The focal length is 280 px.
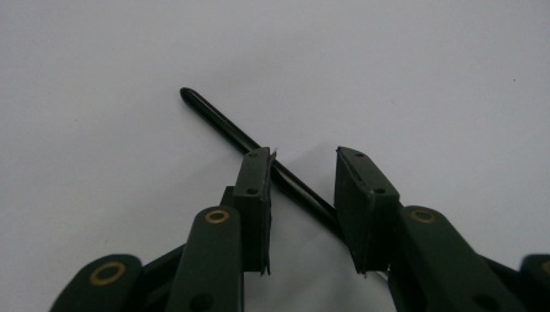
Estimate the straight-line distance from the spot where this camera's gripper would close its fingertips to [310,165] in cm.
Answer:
0.6

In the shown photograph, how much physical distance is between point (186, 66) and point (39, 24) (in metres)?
0.085

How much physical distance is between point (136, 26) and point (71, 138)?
0.068 meters

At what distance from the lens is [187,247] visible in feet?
0.192

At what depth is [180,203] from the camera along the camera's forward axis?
10.8 centimetres

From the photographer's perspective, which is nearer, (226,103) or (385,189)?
(385,189)

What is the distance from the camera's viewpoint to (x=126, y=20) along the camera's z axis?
14.9 centimetres

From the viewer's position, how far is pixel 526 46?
5.68 inches

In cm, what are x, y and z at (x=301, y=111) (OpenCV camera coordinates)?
(1.3, -2.0, 12.6)

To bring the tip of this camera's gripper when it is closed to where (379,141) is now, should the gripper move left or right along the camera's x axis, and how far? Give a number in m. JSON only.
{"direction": "right", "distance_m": 0.035}

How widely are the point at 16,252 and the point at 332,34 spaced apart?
0.164 meters

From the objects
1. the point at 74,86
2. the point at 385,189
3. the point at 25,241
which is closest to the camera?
the point at 385,189

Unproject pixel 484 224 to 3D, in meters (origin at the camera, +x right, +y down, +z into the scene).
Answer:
(0.081, 0.026, 0.107)

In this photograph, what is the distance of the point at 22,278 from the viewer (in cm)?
9.6

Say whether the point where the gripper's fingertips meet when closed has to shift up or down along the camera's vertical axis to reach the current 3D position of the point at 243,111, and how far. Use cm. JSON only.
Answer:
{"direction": "up", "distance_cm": 2.6}

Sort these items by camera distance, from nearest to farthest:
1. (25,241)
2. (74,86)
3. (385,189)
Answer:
(385,189), (25,241), (74,86)

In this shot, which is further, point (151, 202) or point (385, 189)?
point (151, 202)

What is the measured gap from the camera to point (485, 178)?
11.4cm

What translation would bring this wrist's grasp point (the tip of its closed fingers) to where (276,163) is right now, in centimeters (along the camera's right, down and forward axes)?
(-0.9, -0.4, 0.1)

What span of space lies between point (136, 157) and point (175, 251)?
6.3cm

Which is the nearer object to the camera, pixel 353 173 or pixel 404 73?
pixel 353 173

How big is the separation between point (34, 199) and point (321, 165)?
113 mm

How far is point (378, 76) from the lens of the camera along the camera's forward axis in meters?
0.135

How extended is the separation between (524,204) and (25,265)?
18.8 cm

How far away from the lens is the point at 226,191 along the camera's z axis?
86mm

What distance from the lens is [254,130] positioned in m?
0.122

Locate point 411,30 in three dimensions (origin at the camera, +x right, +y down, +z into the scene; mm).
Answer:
(73, -66, 148)
